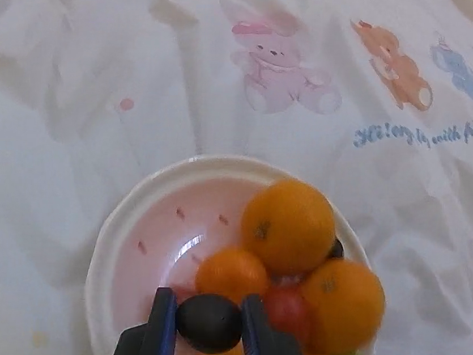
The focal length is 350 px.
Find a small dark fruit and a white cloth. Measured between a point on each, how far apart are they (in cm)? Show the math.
Small dark fruit: pixel (210, 324), depth ≈ 11.1 cm
White cloth: pixel (47, 49), depth ≈ 24.5 cm
Gap across the image ≈ 21.8 cm
Depth gap = 24.5 − 11.1 = 13.4 cm
Straight-line distance = √(gap across the image² + depth gap²) = √(21.8² + 13.4²) = 25.6 cm
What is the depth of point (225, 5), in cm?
32.0
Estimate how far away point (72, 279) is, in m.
0.190
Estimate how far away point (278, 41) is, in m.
0.321
